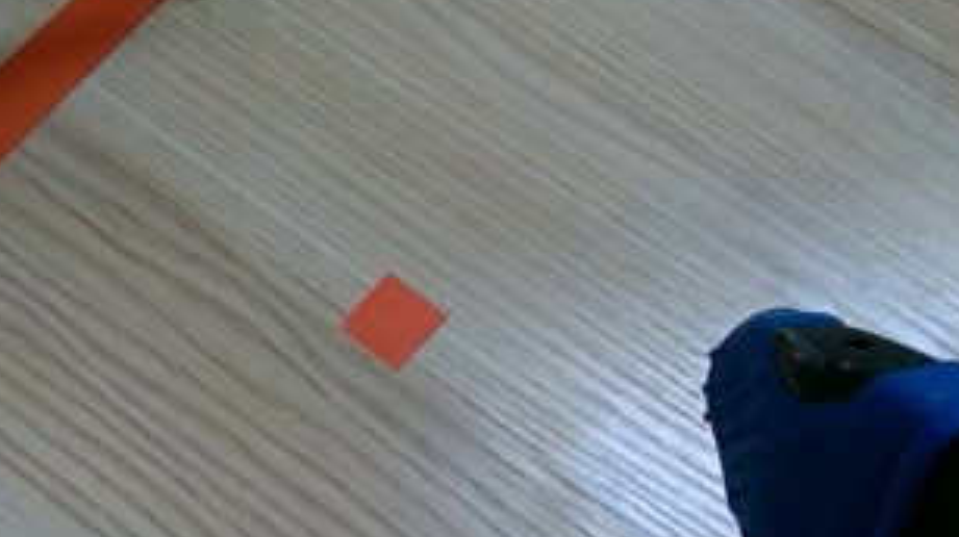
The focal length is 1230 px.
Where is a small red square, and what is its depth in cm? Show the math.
Location: (395, 320)
Opposite edges: (369, 352), (418, 291)
Size in the image = √((418 - 369)² + (352 - 291)²) = 78 px
True size ≈ 2.1 cm
Depth = focal length · true size / size in the image = 1230 · 2.1 / 78 = 33.1 cm
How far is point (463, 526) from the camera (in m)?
0.299
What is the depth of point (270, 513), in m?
0.296
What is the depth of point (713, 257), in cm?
33.4
